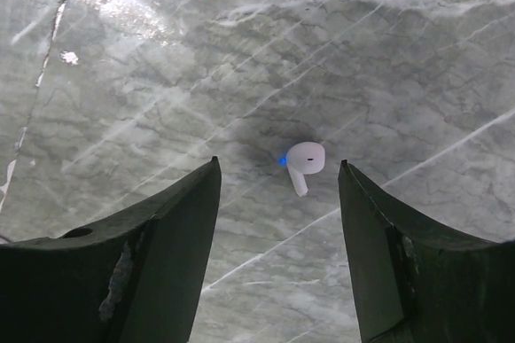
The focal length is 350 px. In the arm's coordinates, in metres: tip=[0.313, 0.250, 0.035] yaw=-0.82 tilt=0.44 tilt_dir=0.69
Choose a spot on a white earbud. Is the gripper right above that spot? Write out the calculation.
White earbud: at (306, 156)
Where the gripper would land: (278, 146)
Gap right in the image ≈ 0.013 m
Gap up in the image ≈ -0.002 m
Image right, in the arm's axes = (cos(yaw), sin(yaw)) = (cos(-0.82), sin(-0.82)) = (0.682, -0.731)
Image up, in the arm's axes = (-sin(yaw), cos(yaw)) = (0.731, 0.682)
Move = gap right × image right + gap up × image up = 0.013 × (0.682, -0.731) + (-0.002) × (0.731, 0.682) = (0.007, -0.011) m
New position = tip + move = (0.313, 0.250) + (0.007, -0.011) = (0.320, 0.239) m
Distance to move = √(0.007² + (-0.011)²) = 0.013 m
Lined up (within 0.02 m)? 0.013 < 0.02, so yes
